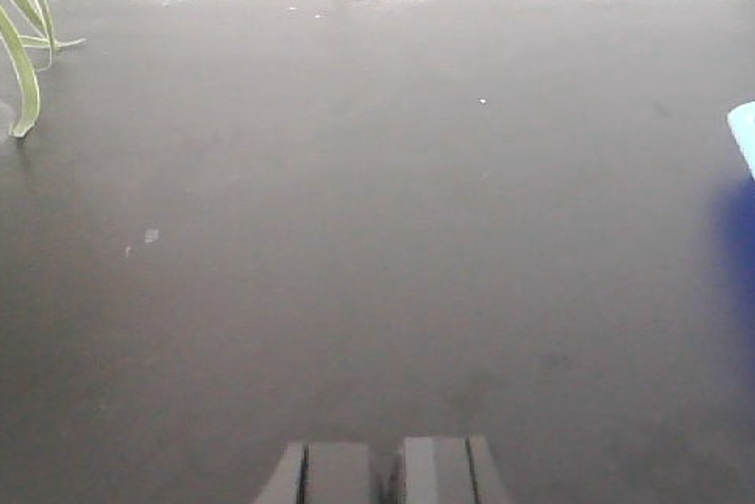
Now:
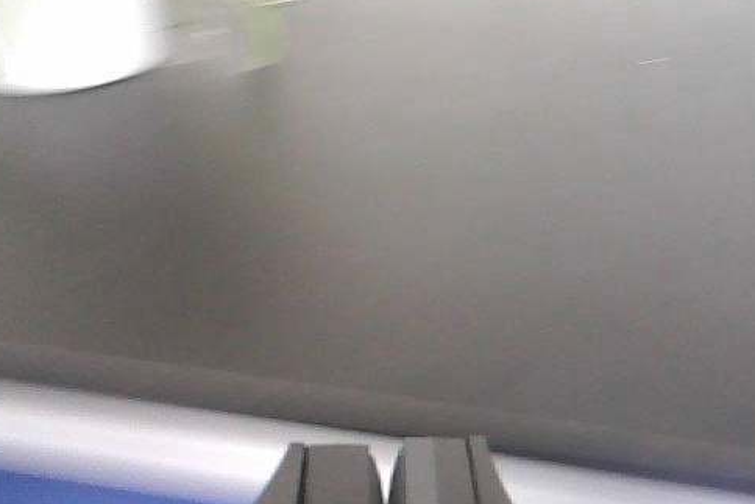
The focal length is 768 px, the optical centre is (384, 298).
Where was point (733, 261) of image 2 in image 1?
[532, 403]
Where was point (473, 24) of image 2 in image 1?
[254, 77]
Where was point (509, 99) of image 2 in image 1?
[282, 179]
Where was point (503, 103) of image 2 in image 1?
[274, 186]
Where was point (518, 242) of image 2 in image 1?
[267, 402]
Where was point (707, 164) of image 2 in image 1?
[505, 256]
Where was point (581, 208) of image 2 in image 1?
[352, 337]
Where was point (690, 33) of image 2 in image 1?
[493, 77]
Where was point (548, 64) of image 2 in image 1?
[334, 127]
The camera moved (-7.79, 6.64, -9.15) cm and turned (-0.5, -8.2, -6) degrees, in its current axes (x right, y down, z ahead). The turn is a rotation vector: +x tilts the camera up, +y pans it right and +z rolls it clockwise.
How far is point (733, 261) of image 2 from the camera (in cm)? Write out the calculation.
Same point in image 1: (532, 403)
Lens distortion: small
Without the rotation = (532, 403) rotated by (0.5, 8.2, 6) degrees = (637, 421)
Shift in y = 421 - 261 = 160 px
Pixels from centre = 421 - 298 = 123 px
Depth = (focal length * move down - pixels from centre * move ahead) / shift = (768 * 6.64 - 123 * (-9.15)) / 160 = (5099.52 - (-1125.45)) / 160 = 6224.97 / 160 = 38.9 cm
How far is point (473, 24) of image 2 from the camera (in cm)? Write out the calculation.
Same point in image 1: (254, 77)
Lens distortion: small
Without the rotation = (254, 77) rotated by (0.5, 8.2, 6) degrees = (389, 66)
Shift in x = 389 - 473 = -84 px
Pixels from centre = 389 - 384 = 5 px
Depth = (focal length * move right - pixels from centre * move ahead) / shift = (768 * (-7.79) - 5 * (-9.15)) / (-84) = (-5982.72 - (-45.75)) / (-84) = -5936.97 / (-84) = 70.7 cm
